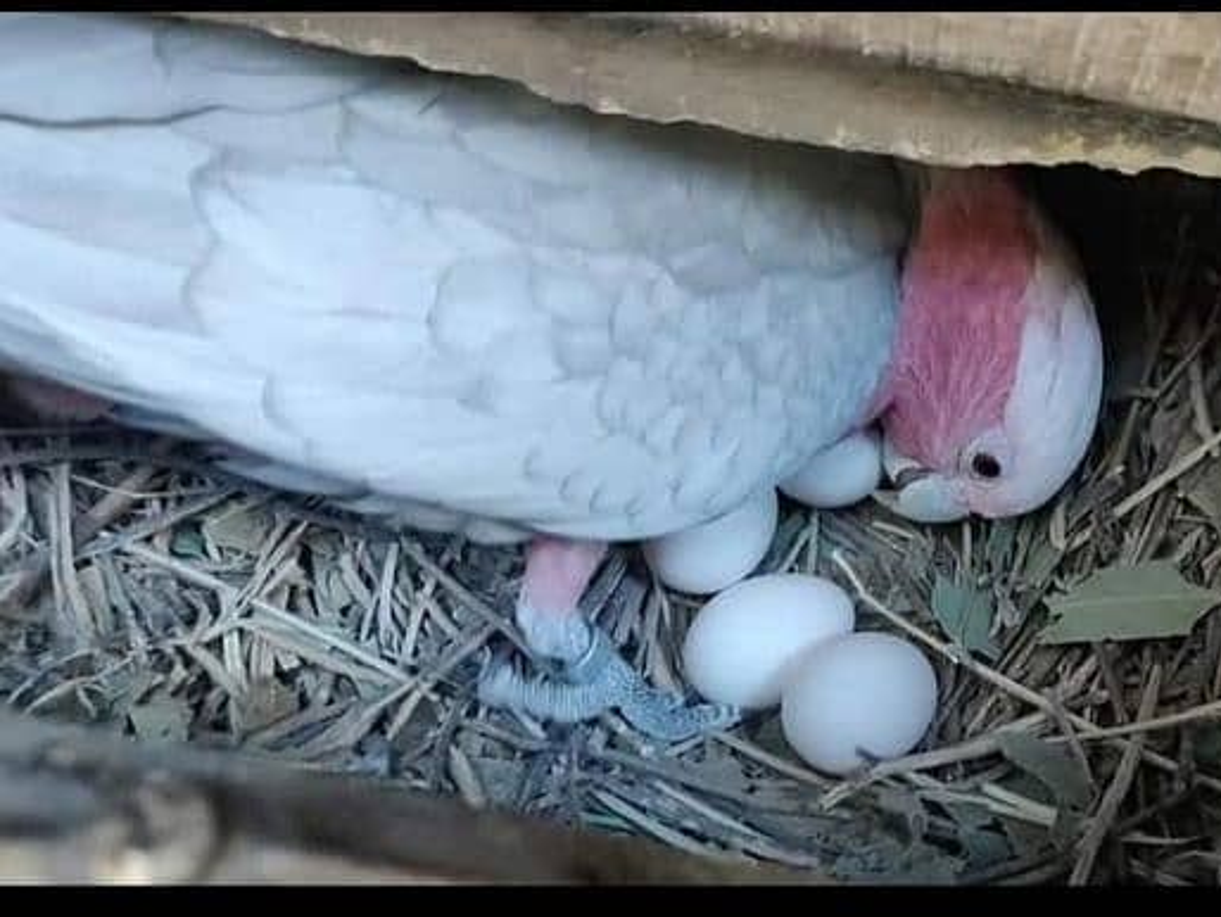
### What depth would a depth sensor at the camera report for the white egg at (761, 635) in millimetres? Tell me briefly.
Close to 621 mm.

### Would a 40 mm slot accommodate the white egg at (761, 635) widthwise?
yes

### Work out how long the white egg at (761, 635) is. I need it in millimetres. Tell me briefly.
35 mm or so.

